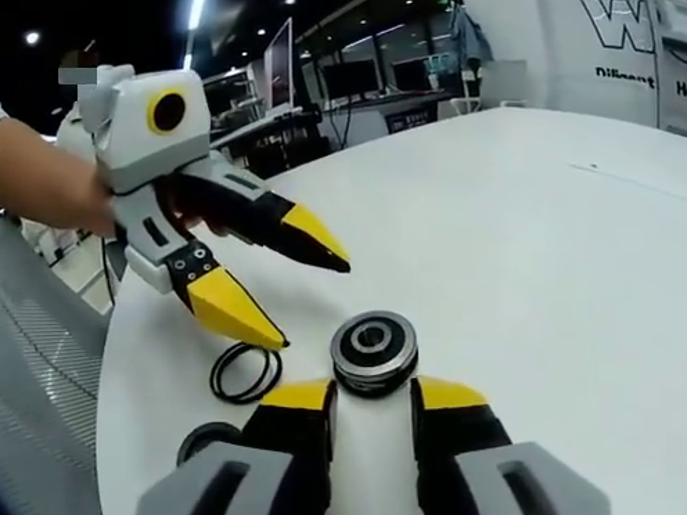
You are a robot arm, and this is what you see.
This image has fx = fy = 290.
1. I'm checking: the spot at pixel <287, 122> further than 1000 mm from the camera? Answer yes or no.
no
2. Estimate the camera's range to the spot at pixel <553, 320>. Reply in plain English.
Approximately 131 mm.
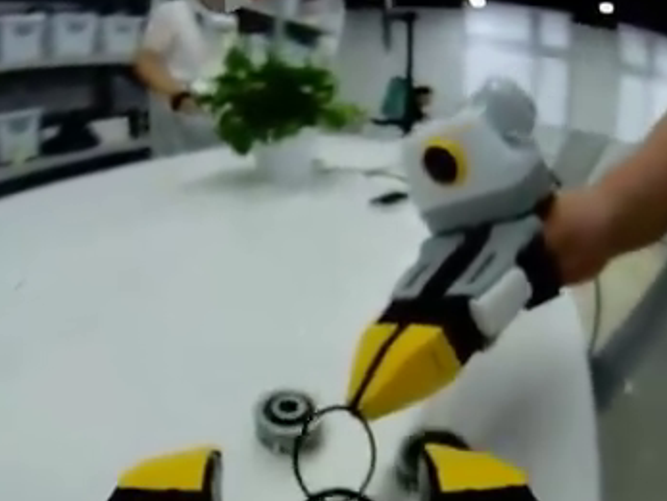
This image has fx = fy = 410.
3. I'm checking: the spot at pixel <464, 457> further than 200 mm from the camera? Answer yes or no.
no
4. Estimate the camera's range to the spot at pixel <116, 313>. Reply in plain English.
Approximately 355 mm.
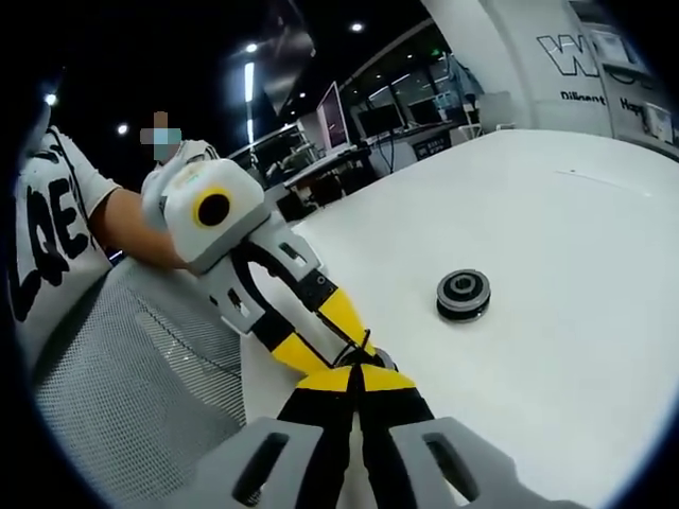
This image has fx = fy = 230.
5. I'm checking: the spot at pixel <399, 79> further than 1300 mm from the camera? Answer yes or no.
yes
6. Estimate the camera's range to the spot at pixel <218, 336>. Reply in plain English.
Approximately 244 mm.
